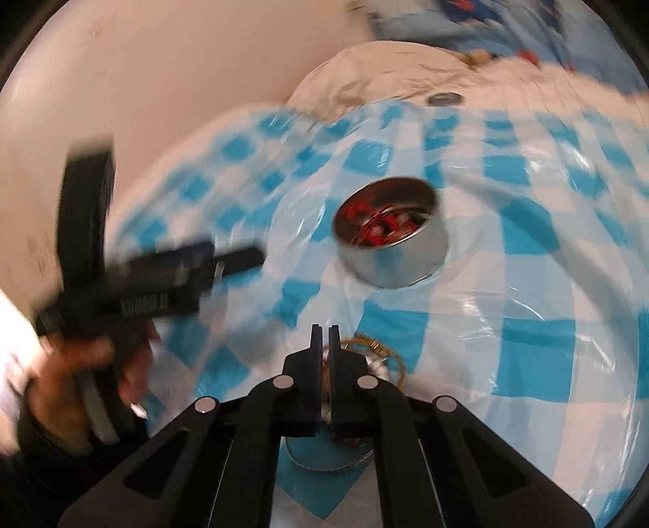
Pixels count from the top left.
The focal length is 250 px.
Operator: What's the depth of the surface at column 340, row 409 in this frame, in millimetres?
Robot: 71
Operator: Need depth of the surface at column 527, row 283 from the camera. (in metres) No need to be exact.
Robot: 0.13
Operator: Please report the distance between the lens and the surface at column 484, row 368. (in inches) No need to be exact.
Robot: 5
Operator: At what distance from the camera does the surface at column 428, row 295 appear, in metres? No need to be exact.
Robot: 0.18
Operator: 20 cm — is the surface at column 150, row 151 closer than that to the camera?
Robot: no
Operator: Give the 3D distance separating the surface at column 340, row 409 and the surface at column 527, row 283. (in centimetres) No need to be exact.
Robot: 16
